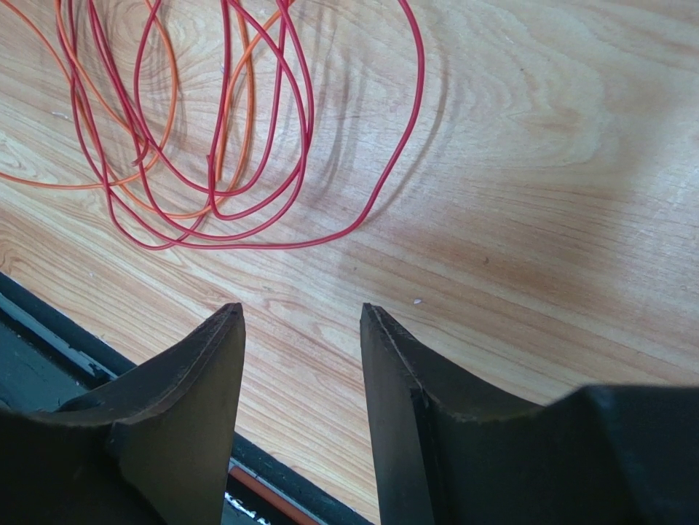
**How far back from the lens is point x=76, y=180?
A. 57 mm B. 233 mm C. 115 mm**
B

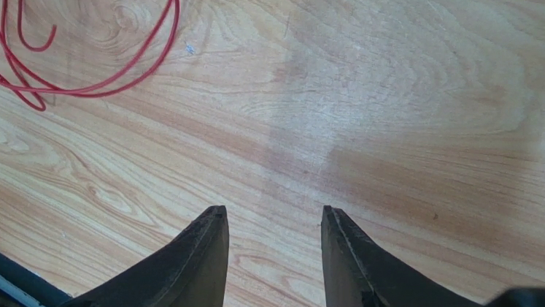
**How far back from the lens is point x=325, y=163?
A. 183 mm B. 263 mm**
A

